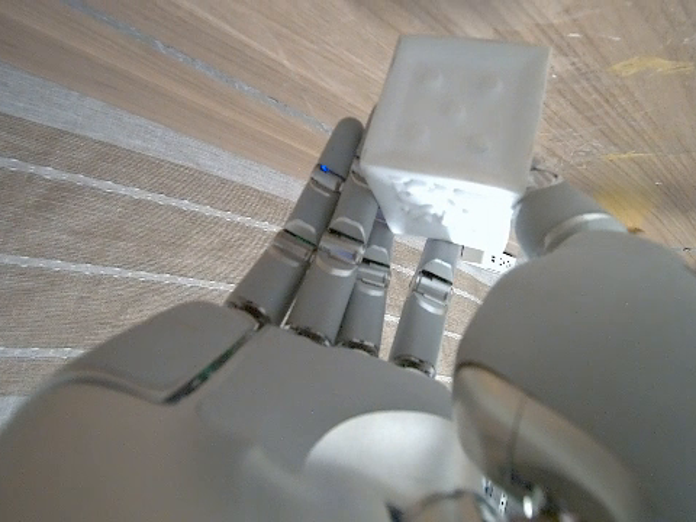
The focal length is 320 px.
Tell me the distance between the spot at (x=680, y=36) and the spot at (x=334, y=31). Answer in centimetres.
~17 cm
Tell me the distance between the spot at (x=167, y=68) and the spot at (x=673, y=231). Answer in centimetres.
~56 cm
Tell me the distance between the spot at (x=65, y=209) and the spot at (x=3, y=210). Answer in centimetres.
~5 cm
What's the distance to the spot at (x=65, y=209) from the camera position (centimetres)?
~44 cm
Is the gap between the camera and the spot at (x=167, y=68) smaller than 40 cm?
yes
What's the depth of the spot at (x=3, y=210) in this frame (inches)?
~16 in
